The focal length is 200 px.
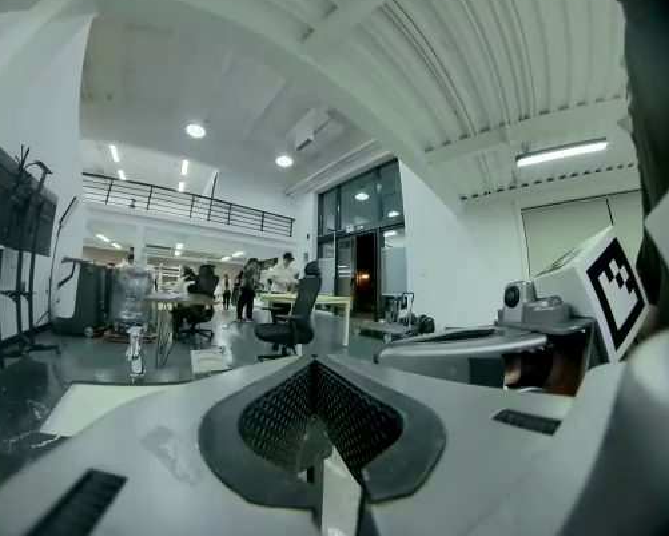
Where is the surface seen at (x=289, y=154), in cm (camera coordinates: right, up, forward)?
(-142.5, 372.6, 590.3)

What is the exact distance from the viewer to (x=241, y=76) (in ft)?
10.209

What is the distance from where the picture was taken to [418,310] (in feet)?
13.289

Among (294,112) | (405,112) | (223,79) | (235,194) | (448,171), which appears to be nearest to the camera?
(405,112)

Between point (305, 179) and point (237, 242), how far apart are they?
9.723 ft

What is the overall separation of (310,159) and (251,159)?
197.8 cm

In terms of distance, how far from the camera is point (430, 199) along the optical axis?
3922 mm

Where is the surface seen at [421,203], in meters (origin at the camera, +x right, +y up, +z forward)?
(1.863, 1.337, 4.053)

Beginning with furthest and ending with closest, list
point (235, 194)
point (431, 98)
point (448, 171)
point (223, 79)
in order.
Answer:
point (235, 194) → point (223, 79) → point (448, 171) → point (431, 98)

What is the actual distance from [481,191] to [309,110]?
14.359 ft

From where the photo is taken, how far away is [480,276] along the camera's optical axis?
3.308 metres

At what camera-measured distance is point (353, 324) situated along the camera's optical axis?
4229 mm

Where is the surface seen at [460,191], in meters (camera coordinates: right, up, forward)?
(2.229, 1.298, 3.165)

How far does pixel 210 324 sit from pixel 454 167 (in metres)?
4.971

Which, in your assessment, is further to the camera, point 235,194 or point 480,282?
point 235,194

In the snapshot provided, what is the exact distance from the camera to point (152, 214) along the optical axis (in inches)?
150.80

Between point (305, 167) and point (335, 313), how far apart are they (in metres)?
4.986

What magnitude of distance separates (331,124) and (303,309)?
4.551 meters

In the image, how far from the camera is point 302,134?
4.380 metres

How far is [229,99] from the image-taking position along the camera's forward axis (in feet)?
11.900

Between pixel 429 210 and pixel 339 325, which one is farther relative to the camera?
pixel 339 325

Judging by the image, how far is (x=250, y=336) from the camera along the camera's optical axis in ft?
9.995

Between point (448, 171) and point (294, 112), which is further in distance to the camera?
point (294, 112)
